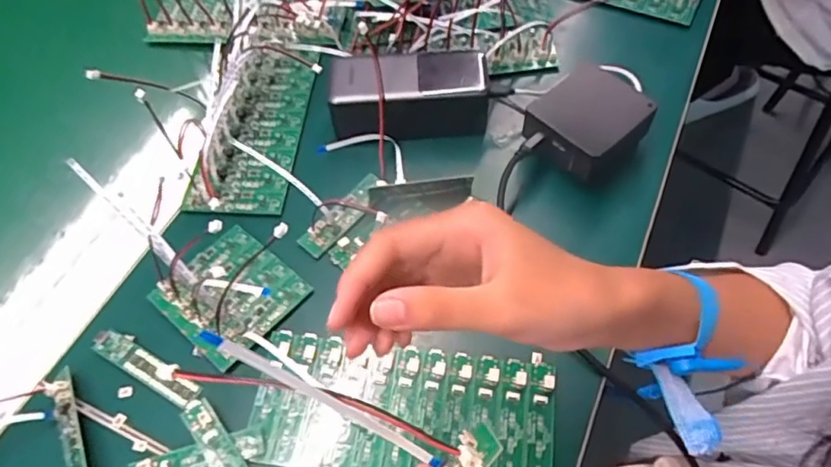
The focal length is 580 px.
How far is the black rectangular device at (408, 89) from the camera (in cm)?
48.4
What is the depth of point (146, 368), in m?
0.392
